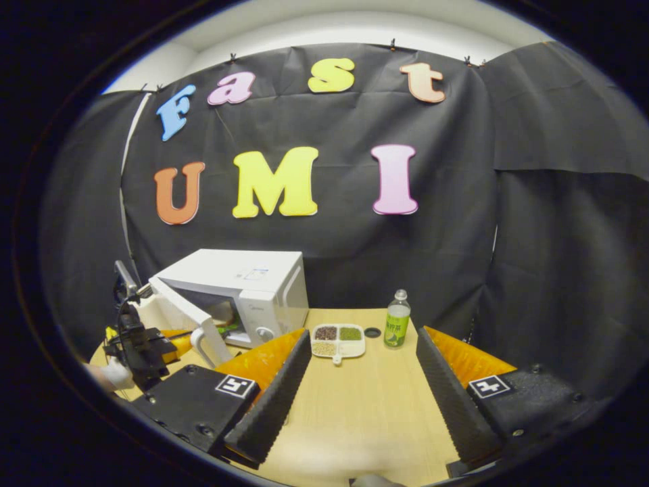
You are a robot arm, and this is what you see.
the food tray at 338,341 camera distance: 22.6 in.
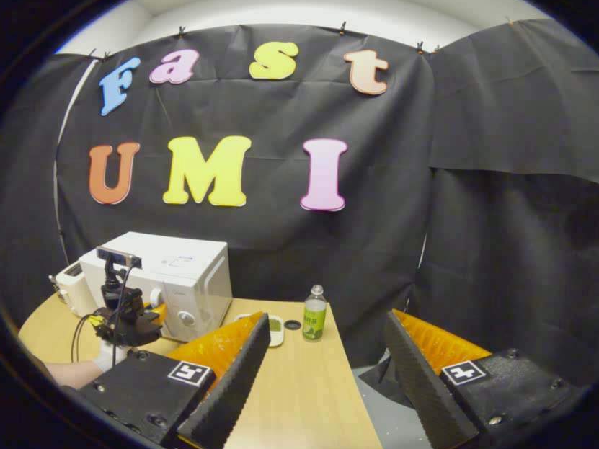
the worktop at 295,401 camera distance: 14.3 in.
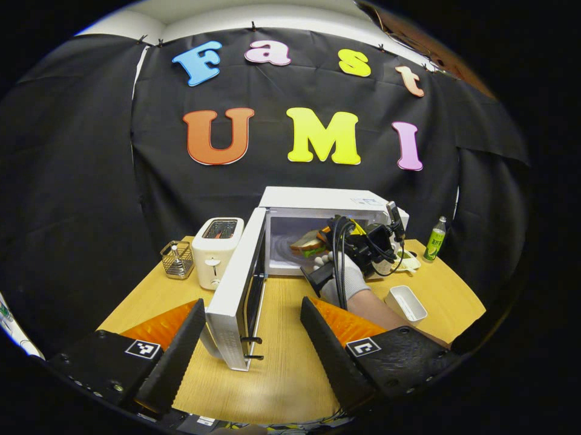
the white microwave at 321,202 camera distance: 19.9 in.
